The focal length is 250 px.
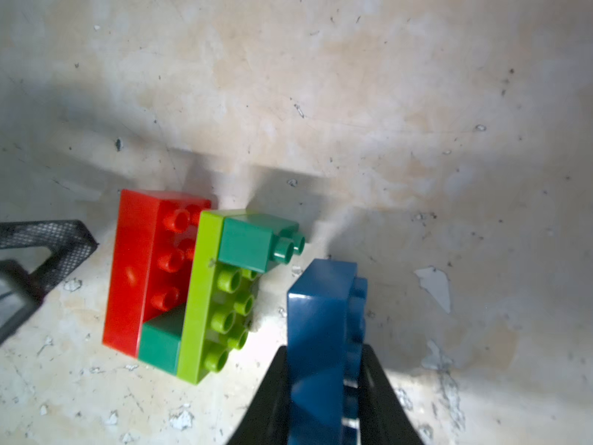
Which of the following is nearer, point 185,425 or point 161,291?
point 161,291

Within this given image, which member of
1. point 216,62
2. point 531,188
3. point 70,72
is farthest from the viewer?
point 70,72

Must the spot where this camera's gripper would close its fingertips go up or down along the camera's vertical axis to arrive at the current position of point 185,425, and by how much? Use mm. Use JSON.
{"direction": "down", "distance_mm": 54}

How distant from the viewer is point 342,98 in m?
0.107

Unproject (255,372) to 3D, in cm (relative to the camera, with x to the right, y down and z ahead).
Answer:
(-2.0, 7.0, 12.9)

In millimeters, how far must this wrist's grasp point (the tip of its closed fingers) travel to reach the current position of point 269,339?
37

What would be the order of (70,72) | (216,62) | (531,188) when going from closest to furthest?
1. (531,188)
2. (216,62)
3. (70,72)

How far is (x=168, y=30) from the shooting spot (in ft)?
0.432

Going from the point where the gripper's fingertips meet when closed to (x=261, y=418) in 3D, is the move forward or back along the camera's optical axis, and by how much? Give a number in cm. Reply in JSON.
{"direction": "back", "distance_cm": 3.2}

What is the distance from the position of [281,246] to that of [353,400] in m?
0.053

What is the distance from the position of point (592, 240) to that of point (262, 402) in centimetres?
12.6

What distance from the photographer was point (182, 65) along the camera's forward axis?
0.130m

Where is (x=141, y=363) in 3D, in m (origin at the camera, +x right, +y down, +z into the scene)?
(-0.087, 0.074, 0.151)

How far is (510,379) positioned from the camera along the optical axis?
0.095 metres

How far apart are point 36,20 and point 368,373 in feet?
0.811

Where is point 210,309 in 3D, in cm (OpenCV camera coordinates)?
(-3.2, 3.1, 9.9)

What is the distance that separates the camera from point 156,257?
106 millimetres

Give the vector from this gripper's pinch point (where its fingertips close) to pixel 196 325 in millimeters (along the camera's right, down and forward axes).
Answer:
(-46, -12, 3)

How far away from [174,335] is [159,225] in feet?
0.133

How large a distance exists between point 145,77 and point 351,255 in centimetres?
13.7

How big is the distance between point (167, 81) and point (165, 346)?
119 millimetres

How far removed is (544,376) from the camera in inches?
3.59

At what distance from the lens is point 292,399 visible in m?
0.082

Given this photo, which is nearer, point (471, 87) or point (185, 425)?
point (471, 87)

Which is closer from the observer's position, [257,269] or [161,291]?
[257,269]

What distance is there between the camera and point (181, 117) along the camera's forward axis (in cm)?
13.2

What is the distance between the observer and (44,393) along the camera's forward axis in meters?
0.175
